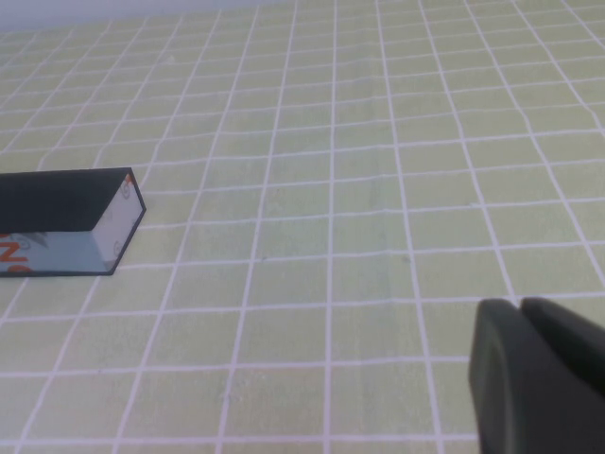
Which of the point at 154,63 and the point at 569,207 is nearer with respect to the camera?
the point at 569,207

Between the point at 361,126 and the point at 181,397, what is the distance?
266mm

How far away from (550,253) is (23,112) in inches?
19.92

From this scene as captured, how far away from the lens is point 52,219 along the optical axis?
1.156 feet

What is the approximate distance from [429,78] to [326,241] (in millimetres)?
227

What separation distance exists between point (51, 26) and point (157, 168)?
456 mm

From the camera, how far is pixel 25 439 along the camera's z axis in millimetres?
281

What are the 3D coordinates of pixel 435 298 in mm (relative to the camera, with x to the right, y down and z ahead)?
(73, 32, 312)

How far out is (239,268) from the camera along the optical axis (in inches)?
13.89

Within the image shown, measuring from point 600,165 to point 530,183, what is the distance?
0.048 meters

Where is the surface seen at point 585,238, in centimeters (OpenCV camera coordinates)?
(16.2, 0.0, 32.9)

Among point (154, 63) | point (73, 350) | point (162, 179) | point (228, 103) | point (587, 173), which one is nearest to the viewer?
point (73, 350)

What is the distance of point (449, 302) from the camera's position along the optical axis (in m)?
0.308

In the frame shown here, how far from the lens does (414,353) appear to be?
11.30 inches

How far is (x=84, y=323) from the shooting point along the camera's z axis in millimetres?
334

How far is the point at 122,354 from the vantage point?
313 millimetres

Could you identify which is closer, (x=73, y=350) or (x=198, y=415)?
(x=198, y=415)

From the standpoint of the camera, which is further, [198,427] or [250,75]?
[250,75]

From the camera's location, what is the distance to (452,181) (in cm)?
38.5

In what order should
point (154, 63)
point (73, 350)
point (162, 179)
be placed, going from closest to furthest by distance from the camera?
point (73, 350)
point (162, 179)
point (154, 63)

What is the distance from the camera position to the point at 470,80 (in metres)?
0.492

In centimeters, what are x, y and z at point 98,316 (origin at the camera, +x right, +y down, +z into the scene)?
(-11.8, 4.5, 33.7)

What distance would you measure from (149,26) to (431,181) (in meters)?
0.487
